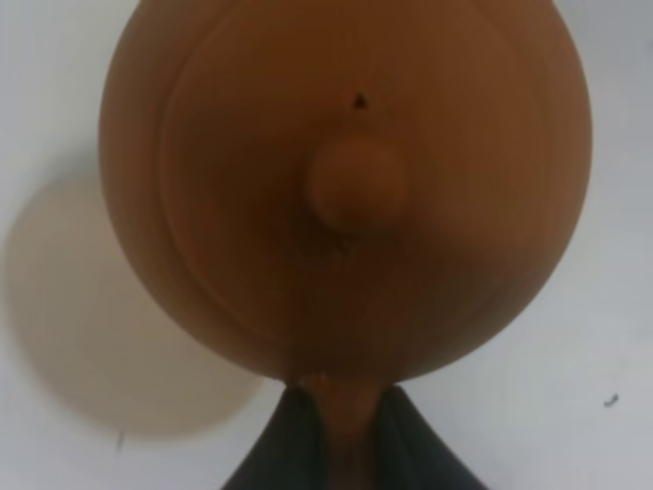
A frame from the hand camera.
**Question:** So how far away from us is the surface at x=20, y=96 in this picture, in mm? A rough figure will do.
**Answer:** 216 millimeters.

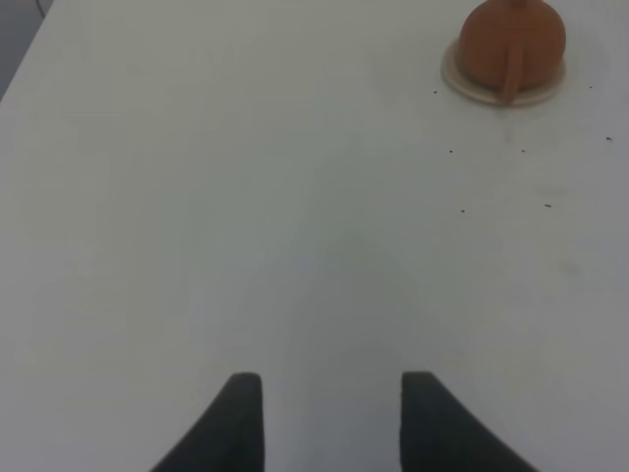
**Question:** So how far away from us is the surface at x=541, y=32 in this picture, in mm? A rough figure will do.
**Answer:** 480 millimeters.

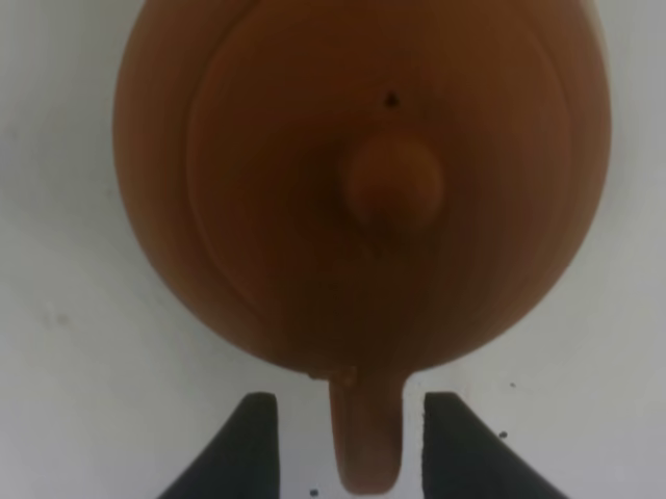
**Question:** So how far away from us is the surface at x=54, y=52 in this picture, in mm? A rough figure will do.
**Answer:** 159 millimeters.

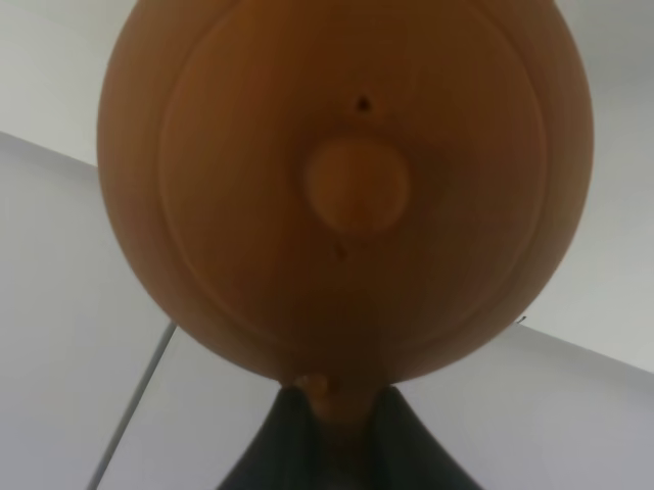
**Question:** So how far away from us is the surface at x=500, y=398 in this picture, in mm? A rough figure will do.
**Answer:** 307 millimeters.

